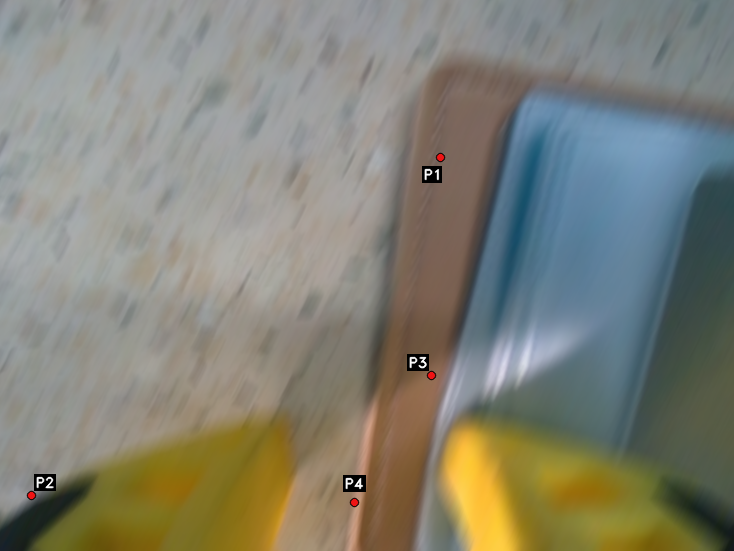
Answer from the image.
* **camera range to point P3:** 8.3cm
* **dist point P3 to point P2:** 8.2cm
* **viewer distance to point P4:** 9.4cm
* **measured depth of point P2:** 8.7cm
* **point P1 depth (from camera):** 7.4cm
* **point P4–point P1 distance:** 7.2cm
